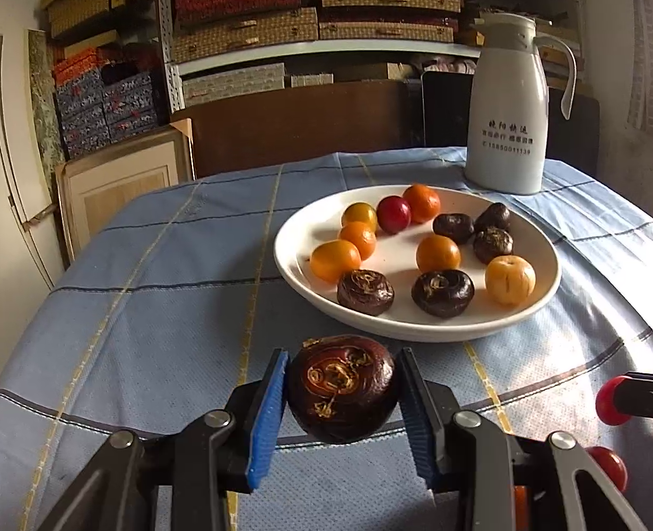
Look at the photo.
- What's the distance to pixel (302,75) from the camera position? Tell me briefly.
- Roughly 1114mm from the viewpoint.
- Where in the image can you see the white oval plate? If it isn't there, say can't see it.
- (548,273)
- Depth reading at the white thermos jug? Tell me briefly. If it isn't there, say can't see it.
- It's roughly 393mm from the lens.
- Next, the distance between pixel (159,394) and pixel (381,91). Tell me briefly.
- The distance is about 1208mm.
